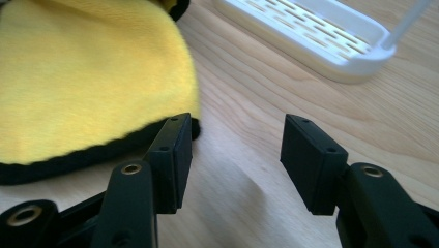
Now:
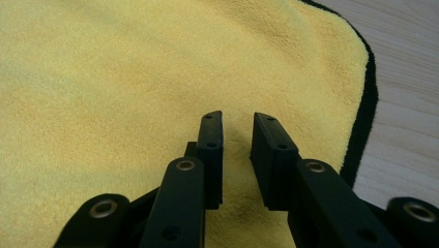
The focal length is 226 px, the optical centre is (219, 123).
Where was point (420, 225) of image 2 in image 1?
on the gripper
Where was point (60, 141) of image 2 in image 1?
out of view
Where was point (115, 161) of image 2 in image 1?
out of view
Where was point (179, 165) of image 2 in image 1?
on the gripper
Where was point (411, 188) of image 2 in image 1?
out of view
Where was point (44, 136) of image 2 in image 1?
out of view
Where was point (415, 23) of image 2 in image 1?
out of view
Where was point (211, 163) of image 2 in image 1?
on the gripper
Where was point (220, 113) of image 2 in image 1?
on the gripper
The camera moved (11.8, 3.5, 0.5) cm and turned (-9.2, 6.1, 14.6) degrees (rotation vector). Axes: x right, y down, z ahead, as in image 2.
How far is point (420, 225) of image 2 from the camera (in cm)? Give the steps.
Match in image 1: it moves with the camera, so can't triangulate
Depth ~ 5.3 cm
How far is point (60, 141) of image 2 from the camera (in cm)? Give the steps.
Match in image 1: out of view, so can't triangulate
Depth ~ 10.2 cm
